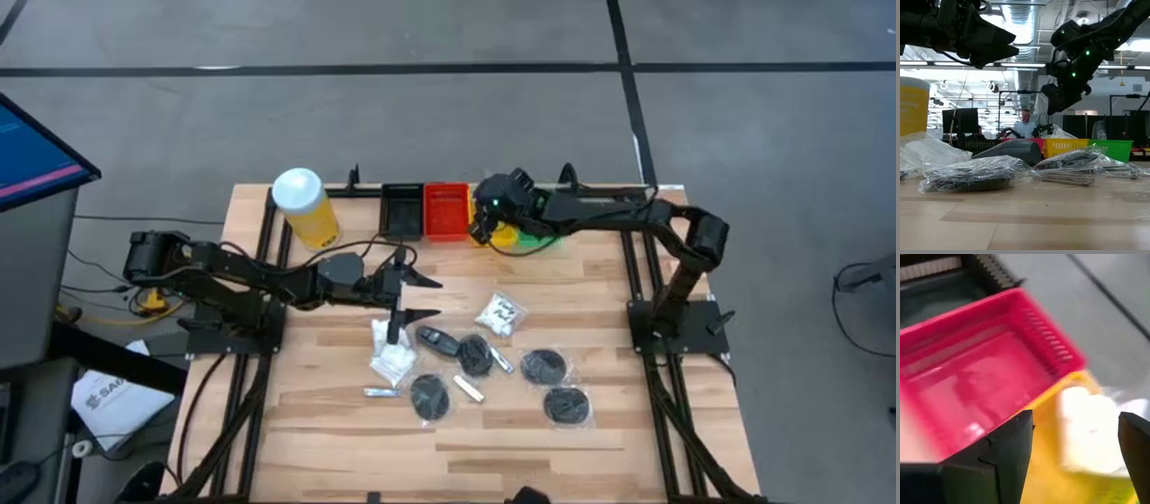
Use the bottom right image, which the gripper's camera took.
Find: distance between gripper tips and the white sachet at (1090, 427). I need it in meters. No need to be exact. It measures 0.08 meters.
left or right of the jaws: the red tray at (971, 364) Left, that's it.
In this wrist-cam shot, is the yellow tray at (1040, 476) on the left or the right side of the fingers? Left for the yellow tray at (1040, 476).
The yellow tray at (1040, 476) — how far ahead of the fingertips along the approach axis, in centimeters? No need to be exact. 7 centimeters along the approach axis.
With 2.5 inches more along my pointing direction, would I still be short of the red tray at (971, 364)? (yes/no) yes
